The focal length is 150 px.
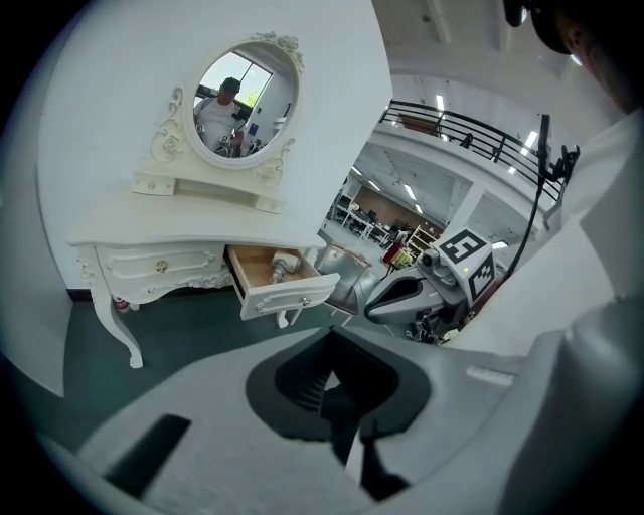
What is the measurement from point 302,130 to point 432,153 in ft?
8.599

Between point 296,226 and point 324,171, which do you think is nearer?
point 296,226

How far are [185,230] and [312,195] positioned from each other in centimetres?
89.0

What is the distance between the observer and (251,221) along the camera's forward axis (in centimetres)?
60.5

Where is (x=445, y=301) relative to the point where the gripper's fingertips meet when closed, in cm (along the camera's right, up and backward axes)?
(15.7, -0.9, -6.2)

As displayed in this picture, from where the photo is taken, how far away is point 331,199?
49.31 inches

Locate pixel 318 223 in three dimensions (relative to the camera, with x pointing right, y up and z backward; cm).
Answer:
(-5.6, 29.2, -134.5)

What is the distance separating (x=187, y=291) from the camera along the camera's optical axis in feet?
2.850

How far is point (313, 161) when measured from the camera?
0.900 meters

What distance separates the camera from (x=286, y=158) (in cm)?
77.1

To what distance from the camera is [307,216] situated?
119.4 cm

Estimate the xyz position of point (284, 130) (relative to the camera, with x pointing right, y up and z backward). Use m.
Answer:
(-0.214, 0.668, -0.654)

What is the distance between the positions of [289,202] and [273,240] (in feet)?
1.701

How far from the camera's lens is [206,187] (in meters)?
0.559

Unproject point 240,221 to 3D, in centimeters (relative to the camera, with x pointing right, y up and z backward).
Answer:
(-33.8, 14.0, -56.2)

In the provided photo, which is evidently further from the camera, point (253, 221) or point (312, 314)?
point (312, 314)

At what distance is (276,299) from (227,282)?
0.267 m

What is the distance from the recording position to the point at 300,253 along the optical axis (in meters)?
0.714

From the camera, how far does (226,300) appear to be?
1.045 metres

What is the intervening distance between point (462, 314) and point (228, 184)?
882mm

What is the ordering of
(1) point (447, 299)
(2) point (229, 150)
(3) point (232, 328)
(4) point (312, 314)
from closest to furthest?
(1) point (447, 299) < (2) point (229, 150) < (3) point (232, 328) < (4) point (312, 314)

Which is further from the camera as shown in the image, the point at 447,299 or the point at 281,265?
the point at 281,265

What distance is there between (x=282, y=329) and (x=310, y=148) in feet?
4.275

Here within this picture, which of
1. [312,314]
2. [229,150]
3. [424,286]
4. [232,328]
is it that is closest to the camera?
[424,286]

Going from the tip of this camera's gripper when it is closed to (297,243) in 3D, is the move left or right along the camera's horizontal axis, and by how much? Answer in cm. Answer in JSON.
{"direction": "left", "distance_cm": 12.8}

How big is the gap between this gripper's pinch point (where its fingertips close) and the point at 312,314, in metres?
1.394

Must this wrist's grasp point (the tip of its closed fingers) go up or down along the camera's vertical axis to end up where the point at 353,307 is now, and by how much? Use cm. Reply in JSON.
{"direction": "down", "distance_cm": 32.6}
